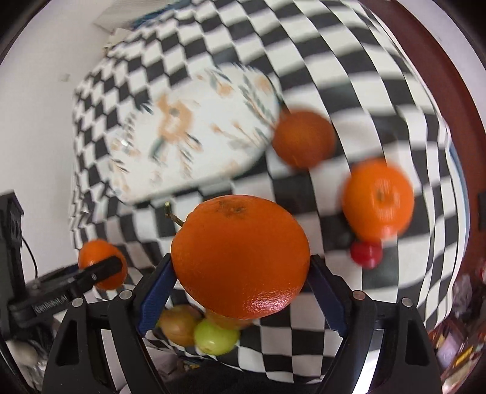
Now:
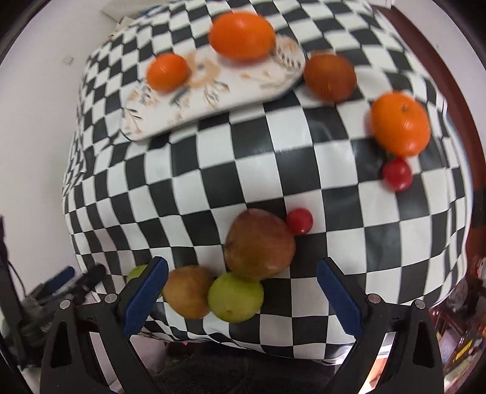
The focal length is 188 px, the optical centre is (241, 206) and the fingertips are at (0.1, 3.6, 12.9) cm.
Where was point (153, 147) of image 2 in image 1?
[139, 206]
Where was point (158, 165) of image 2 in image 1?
[145, 226]
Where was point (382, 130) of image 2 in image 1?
[353, 215]
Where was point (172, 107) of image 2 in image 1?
[152, 162]
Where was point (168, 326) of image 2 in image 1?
[169, 345]
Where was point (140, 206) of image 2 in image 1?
[137, 256]
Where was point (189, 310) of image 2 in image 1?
[180, 342]
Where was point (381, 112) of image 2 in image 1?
[355, 193]
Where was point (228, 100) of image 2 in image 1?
[201, 162]
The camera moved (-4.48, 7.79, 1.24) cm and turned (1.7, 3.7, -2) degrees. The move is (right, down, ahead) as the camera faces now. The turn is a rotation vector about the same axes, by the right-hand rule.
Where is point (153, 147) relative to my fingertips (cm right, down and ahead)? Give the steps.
In image 1: (139, 206)
Lens distortion: too large to triangulate
Depth by eye: about 21.1 cm
Right of the camera: about -11.1 cm
Down from the camera: about -7.5 cm
From the fingertips = (right, down, depth) - fingertips = (-11.1, -7.5, 21.1) - (0.1, 3.6, 12.9) = (-11.2, -11.1, 8.2) cm
Is that point where the fingertips would close? no
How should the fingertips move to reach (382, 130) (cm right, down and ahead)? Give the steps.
In image 1: (353, 215)
Lens distortion: too large to triangulate
Depth by eye: about 11.7 cm
Right of the camera: about 12.2 cm
Down from the camera: about -6.5 cm
From the fingertips = (right, down, depth) - fingertips = (12.2, -6.5, 11.7) - (0.1, 3.6, 12.9) = (12.1, -10.1, -1.2) cm
Is that point where the fingertips would close? no
